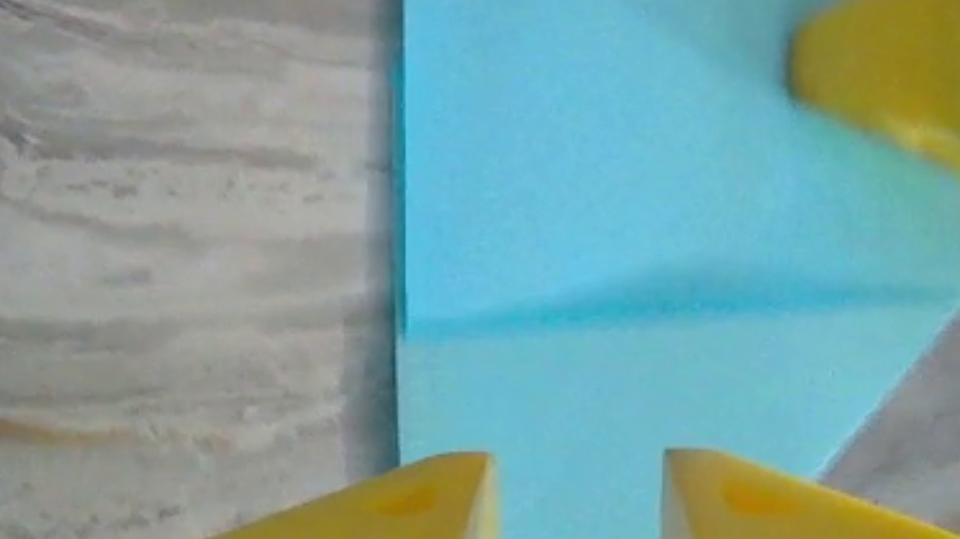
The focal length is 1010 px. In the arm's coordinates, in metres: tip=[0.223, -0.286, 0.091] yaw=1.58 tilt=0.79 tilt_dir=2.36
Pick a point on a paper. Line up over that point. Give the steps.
Paper: at (655, 257)
Going straight down, the gripper lands at: (286, 389)
Gap right in the image ≈ 0.060 m
Gap up in the image ≈ 0.019 m
Image right, in the arm's axes = (cos(yaw), sin(yaw)) = (cos(1.58), sin(1.58)) = (-0.009, 1.000)
Image up, in the arm's axes = (-sin(yaw), cos(yaw)) = (-1.000, -0.009)
Move = gap right × image right + gap up × image up = 0.060 × (-0.009, 1.000) + 0.019 × (-1.000, -0.009) = (-0.020, 0.060) m
Target = tip + move = (0.223, -0.286) + (-0.020, 0.060) = (0.203, -0.226) m
Length of the move = √((-0.020)² + 0.060²) = 0.063 m
Lined up before moving (within 0.02 m)? 0.063 ≥ 0.02, so no
